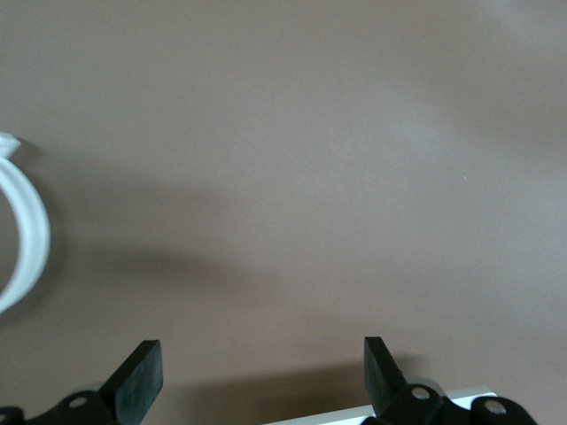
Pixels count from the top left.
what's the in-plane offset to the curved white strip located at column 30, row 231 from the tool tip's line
left: 18.9 cm, then up: 4.2 cm
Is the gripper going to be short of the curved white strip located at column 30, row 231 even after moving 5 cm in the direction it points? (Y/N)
Y
